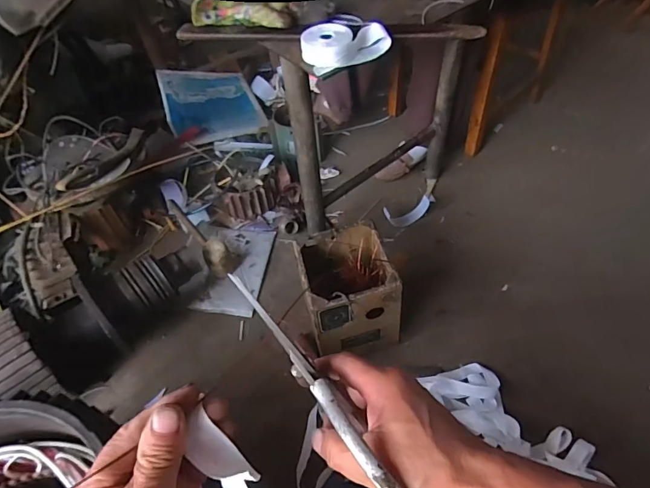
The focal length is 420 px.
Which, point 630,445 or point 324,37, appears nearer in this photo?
point 324,37

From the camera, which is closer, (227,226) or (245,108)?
(227,226)

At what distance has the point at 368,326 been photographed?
900 mm

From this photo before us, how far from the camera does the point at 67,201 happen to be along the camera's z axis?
1.010 metres

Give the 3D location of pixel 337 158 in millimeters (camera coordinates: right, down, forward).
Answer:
(44, -301, 1491)

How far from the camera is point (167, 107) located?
146.0 centimetres

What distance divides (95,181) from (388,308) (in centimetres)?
77.0

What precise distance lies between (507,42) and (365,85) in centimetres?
48.2

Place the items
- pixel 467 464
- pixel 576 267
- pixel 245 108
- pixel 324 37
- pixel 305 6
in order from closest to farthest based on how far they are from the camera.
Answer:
pixel 467 464 → pixel 324 37 → pixel 305 6 → pixel 576 267 → pixel 245 108

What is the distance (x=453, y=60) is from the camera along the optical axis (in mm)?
1051

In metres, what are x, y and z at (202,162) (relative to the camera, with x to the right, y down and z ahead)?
(-0.404, -0.270, 1.396)

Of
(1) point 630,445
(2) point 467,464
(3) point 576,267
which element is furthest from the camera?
(3) point 576,267

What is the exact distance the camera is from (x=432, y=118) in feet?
3.957

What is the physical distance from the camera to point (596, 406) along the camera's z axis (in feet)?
3.048

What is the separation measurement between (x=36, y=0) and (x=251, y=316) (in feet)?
2.894

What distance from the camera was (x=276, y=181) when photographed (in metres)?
1.296

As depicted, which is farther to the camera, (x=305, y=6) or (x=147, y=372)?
(x=147, y=372)

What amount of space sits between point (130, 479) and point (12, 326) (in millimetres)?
768

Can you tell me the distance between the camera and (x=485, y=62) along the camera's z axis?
46.45 inches

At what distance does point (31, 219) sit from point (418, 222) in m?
1.010

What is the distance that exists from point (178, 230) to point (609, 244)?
1.346 meters

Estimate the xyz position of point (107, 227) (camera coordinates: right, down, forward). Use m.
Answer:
(-0.607, -0.045, 1.175)

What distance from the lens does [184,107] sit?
4.891ft
